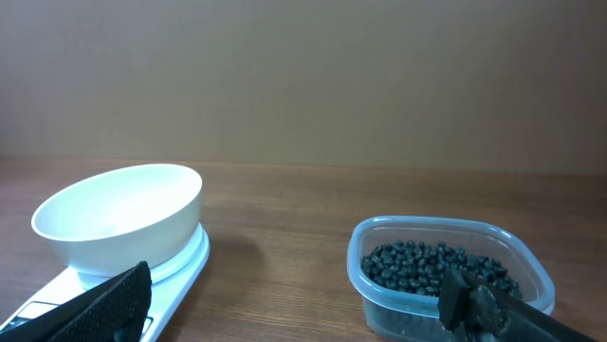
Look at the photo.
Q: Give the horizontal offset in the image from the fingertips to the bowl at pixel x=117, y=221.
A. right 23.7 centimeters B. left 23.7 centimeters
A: B
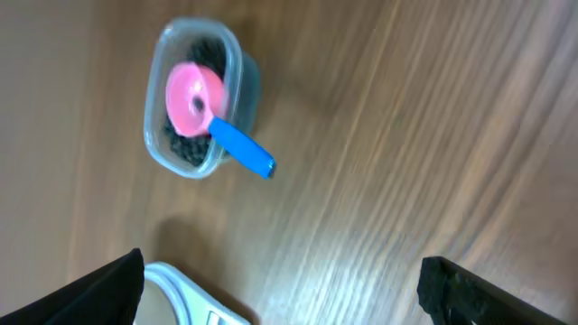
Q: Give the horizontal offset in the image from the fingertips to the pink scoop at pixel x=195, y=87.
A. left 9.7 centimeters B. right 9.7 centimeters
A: A
